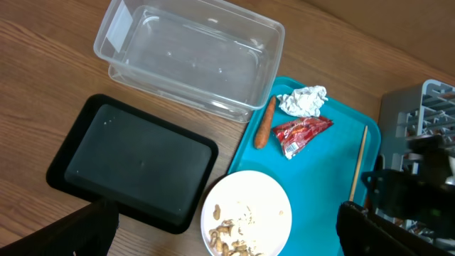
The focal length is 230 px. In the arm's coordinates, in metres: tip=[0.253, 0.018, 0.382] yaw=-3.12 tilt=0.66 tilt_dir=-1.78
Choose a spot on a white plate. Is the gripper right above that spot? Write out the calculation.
White plate: at (249, 188)
Going straight down, the gripper lands at: (193, 180)
Gap right in the image ≈ 0.113 m
Gap up in the image ≈ -0.015 m
Image right, in the arm's axes = (cos(yaw), sin(yaw)) = (cos(-3.12), sin(-3.12)) = (-1.000, -0.022)
Image up, in the arm's axes = (-sin(yaw), cos(yaw)) = (0.022, -1.000)
Move = gap right * image right + gap up * image up = 0.113 * (-1.000, -0.022) + (-0.015) * (0.022, -1.000) = (-0.113, 0.013) m
Target = tip + move = (0.253, 0.018) + (-0.113, 0.013) = (0.140, 0.031) m
Length of the move = sqrt((-0.113)^2 + 0.013^2) = 0.114 m
Lined up (within 0.02 m)? 0.114 >= 0.02, so no
